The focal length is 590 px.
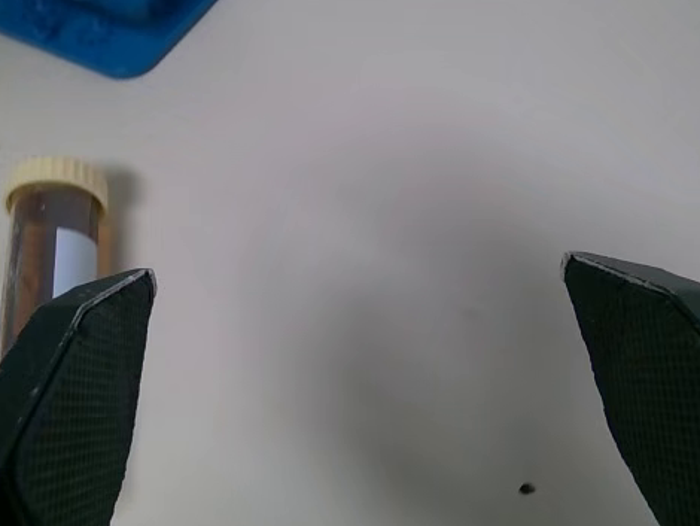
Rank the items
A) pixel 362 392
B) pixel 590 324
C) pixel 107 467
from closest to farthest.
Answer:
pixel 107 467
pixel 590 324
pixel 362 392

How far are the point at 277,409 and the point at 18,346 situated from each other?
12.2 centimetres

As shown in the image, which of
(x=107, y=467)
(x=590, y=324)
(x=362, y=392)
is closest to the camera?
(x=107, y=467)

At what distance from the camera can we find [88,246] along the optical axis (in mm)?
187

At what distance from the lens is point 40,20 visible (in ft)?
0.81

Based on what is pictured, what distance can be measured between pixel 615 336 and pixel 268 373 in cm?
12.0

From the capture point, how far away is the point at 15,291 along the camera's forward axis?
0.17 meters

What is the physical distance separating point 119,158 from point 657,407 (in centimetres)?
21.1

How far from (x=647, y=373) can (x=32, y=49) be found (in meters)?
0.29

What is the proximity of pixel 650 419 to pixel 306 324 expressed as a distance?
0.13 m

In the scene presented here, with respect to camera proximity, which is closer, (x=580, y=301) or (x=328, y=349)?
(x=580, y=301)

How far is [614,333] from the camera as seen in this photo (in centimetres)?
9.0

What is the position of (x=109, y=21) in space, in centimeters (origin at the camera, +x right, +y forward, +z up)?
(-11.0, 25.9, 11.1)

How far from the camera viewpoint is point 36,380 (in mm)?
61

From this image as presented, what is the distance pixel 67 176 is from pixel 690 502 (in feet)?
0.61

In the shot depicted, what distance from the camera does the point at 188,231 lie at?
0.21 metres

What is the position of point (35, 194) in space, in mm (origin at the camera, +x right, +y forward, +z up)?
(-104, 185, 23)

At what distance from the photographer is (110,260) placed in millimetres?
207

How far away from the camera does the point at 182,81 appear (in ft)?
0.84

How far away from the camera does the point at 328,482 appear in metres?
0.17

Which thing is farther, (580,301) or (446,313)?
(446,313)

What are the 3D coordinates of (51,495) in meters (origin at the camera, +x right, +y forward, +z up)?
(-0.032, 0.060, -0.025)
